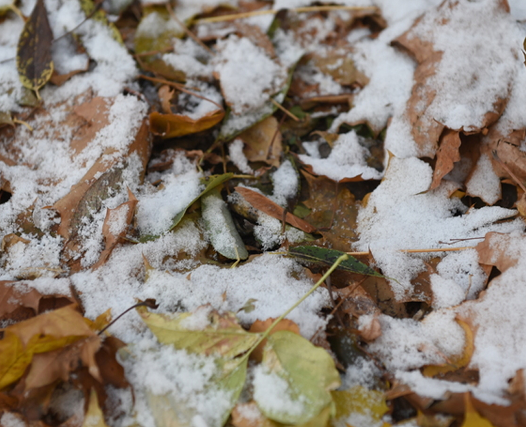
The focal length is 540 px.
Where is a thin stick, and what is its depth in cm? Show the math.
Position in the image: (275, 11)
Edges: (196, 19), (376, 7)
Span in the image = √((376 − 196)² + (19 − 7)²) = 180 px
Actual span ≈ 13.0 cm
Depth = focal length × actual span / span in the image = 540 × 13.0 / 180 = 39.0 cm
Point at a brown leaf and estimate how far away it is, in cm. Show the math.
Position in the image: (273, 209)
Edges: (235, 188), (313, 232)
Span in the image = √((313 − 235)² + (232 − 188)²) = 90 px
Actual span ≈ 5.0 cm
Depth = focal length × actual span / span in the image = 540 × 5.0 / 90 = 30.0 cm
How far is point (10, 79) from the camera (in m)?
0.337
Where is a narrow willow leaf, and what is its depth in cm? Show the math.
Position in the image: (332, 258)
Edges: (291, 247), (387, 278)
Span in the image = √((387 − 291)² + (278 − 247)²) = 101 px
Actual span ≈ 5.2 cm
Depth = focal length × actual span / span in the image = 540 × 5.2 / 101 = 27.8 cm
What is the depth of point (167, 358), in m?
0.241
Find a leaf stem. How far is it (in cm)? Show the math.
Position in the image: (295, 305)
Edges: (240, 360), (346, 255)
Span in the image = √((346 − 240)² + (360 − 255)²) = 149 px
Actual span ≈ 7.2 cm
Depth = focal length × actual span / span in the image = 540 × 7.2 / 149 = 26.1 cm
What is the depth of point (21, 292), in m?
0.259
